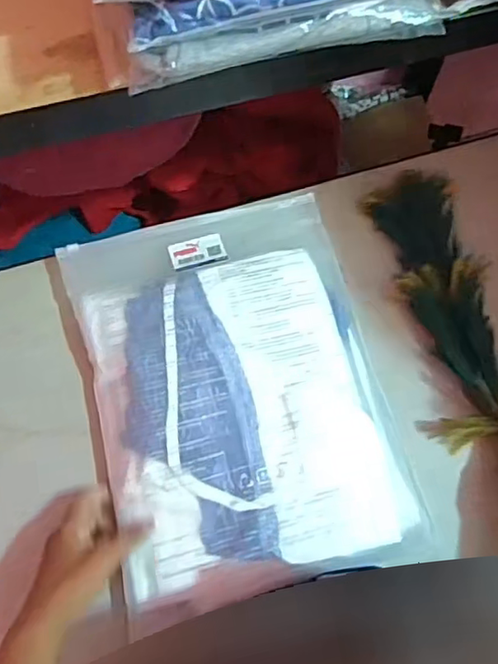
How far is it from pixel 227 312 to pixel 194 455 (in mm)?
147

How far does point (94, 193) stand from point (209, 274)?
37.4 cm

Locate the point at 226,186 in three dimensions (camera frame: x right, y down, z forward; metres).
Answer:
(-0.036, -0.240, 0.945)

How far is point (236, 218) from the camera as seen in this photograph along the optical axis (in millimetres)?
679

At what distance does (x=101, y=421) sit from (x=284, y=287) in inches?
9.11

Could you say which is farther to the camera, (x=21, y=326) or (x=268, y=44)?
(x=21, y=326)

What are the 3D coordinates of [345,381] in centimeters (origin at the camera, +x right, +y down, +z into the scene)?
(10.1, 5.0, 60.5)

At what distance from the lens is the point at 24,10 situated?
0.57m

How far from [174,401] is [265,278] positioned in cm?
16.5

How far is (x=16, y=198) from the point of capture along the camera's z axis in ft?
2.96

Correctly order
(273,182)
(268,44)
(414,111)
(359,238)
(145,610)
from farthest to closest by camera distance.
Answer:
1. (414,111)
2. (273,182)
3. (359,238)
4. (145,610)
5. (268,44)

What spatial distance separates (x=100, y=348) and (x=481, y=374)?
1.275ft

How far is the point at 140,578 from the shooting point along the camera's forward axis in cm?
54.6

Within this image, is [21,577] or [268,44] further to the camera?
[21,577]

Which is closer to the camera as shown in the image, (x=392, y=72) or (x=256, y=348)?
(x=256, y=348)

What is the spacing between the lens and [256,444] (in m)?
0.57

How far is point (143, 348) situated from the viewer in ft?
1.94

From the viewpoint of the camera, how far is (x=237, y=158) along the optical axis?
93.4 cm

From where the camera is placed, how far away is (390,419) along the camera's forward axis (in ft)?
1.99

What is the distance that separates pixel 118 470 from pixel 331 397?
0.22 meters

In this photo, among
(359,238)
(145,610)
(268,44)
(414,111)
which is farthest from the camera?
(414,111)

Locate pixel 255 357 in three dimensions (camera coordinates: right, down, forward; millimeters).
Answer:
(7, 24, 598)

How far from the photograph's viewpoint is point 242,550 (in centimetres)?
55.2
